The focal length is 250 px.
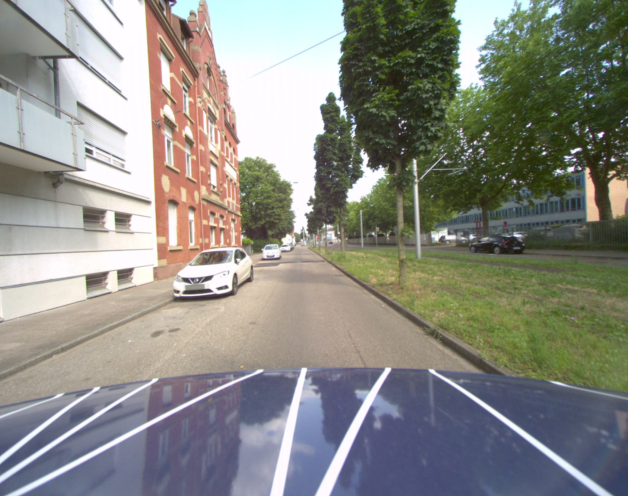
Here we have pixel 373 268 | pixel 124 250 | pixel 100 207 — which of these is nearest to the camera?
pixel 100 207

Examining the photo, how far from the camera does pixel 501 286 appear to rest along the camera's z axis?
24.8ft

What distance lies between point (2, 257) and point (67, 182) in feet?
8.17

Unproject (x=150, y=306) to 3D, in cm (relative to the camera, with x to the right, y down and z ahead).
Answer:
(-470, 166, 693)

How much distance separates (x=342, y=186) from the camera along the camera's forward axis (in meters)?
15.5

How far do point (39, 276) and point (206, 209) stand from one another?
1101 cm

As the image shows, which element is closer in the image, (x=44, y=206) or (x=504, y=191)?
(x=44, y=206)

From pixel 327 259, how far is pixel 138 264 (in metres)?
13.6

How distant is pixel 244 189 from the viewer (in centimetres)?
4236

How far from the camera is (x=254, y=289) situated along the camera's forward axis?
360 inches

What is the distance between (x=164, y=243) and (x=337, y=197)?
1011cm

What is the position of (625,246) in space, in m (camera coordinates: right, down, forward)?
(18.76, -0.09, 15.77)

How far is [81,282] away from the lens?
7004mm

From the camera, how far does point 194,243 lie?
15.2 m

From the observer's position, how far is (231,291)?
7.51m

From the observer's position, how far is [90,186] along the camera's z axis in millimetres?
7410

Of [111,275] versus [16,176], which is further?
[111,275]

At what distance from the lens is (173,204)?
12.8 metres

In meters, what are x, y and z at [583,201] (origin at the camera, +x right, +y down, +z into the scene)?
(39.04, -6.73, 37.59)

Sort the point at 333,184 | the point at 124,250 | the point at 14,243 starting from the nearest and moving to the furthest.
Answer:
the point at 14,243, the point at 124,250, the point at 333,184

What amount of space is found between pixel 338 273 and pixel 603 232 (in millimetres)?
19207

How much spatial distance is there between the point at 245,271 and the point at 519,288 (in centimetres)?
850

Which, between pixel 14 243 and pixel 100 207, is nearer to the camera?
pixel 14 243
